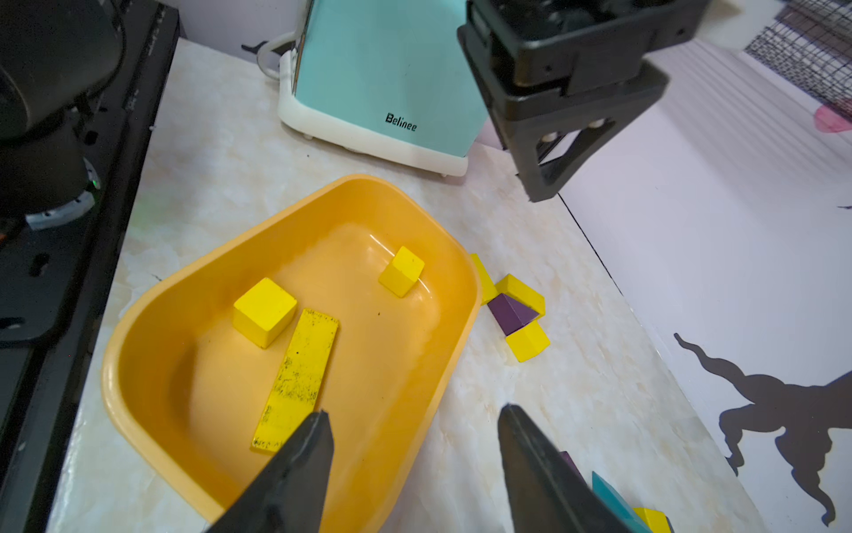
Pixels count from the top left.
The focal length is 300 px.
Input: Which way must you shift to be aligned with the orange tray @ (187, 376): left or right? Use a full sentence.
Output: To grasp the orange tray @ (187, 376), the jaws have to slide left.
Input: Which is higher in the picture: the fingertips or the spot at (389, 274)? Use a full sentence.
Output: The spot at (389, 274) is higher in the picture.
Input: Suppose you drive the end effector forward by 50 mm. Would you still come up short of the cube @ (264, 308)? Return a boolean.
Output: True
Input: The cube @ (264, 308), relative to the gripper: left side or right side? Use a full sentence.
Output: The side of the gripper that the cube @ (264, 308) is on is the left.
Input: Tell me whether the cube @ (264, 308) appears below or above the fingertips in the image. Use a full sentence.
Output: In the image, the cube @ (264, 308) is above the fingertips.
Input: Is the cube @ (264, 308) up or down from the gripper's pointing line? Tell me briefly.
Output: Move down.
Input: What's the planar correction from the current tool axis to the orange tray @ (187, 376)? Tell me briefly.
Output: The gripper should go 147 mm left and 62 mm down.
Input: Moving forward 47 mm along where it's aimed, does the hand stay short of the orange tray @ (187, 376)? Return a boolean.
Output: True
